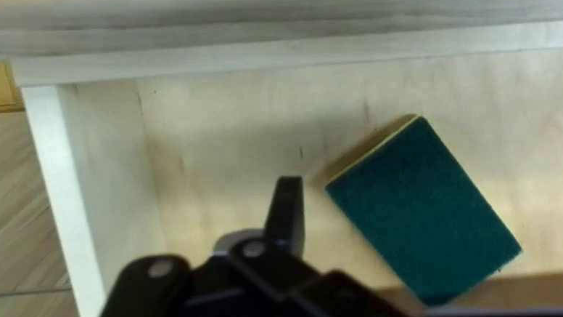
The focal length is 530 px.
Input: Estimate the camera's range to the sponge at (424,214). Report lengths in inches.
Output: 11.9 inches.
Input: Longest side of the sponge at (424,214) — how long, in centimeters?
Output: 11.1 centimeters.
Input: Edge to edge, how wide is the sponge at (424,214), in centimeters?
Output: 6.8 centimeters.
